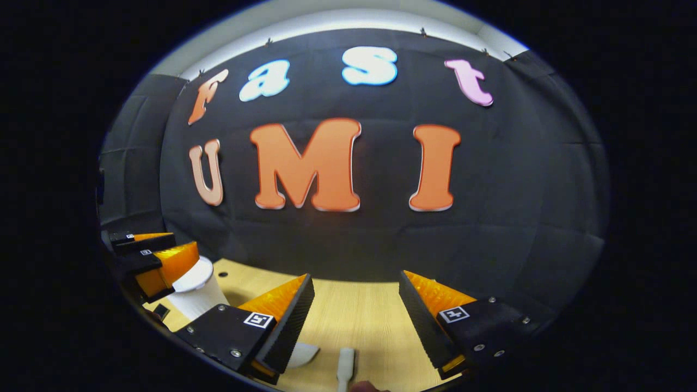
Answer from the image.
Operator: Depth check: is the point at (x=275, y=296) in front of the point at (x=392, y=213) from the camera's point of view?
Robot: yes
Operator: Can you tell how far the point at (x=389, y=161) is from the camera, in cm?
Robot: Maybe 33.5 centimetres.
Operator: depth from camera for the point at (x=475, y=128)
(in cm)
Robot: Roughly 28.8 centimetres from the viewpoint.
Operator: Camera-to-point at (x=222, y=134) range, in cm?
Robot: Its depth is about 32.9 centimetres.
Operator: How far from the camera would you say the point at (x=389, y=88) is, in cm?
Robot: Approximately 28.1 centimetres.
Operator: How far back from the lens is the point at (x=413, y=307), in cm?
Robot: Estimated at 9.4 centimetres.
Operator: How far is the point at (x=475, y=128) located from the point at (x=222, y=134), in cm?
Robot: Close to 61.4 centimetres.
